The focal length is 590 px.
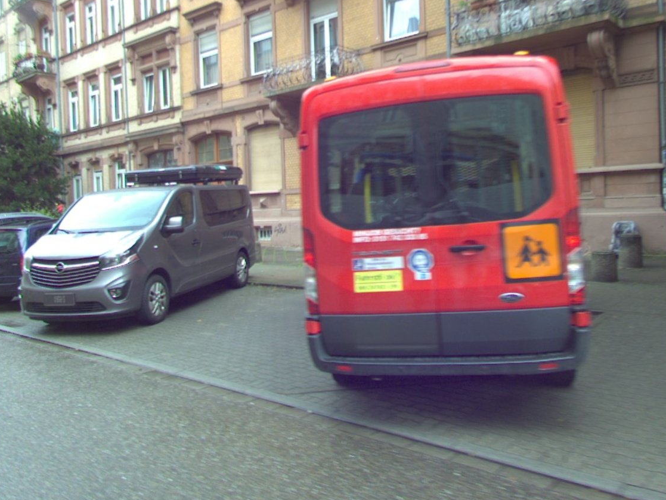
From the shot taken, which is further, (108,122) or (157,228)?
(108,122)

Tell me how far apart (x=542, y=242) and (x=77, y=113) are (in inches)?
1070

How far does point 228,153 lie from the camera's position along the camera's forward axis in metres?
20.9

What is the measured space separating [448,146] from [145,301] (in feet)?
17.6

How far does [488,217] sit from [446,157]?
18.8 inches

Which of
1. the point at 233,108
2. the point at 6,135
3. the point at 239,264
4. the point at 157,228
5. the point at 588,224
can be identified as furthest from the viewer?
the point at 6,135

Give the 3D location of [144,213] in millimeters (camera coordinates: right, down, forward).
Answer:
(-3553, -665, 11072)

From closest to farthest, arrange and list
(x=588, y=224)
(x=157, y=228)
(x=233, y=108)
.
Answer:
(x=588, y=224) < (x=157, y=228) < (x=233, y=108)

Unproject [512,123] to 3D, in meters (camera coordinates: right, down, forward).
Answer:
(1.17, -0.80, 3.90)

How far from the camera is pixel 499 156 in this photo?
3997mm

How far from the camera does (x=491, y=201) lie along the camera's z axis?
3.86 meters

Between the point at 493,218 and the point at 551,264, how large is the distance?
47 centimetres

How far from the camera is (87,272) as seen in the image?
7737 mm

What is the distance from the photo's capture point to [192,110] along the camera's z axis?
70.4 feet

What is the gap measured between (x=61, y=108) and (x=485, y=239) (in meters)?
28.5

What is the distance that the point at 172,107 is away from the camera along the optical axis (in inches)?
870

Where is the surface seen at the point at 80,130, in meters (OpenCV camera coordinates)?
(-11.72, -5.37, 26.98)

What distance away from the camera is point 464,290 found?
395 centimetres

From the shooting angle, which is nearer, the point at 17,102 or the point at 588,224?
the point at 588,224

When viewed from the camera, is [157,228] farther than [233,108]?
No

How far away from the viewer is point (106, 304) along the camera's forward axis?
24.9ft

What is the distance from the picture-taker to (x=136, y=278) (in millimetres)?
7788

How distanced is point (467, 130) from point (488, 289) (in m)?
1.03
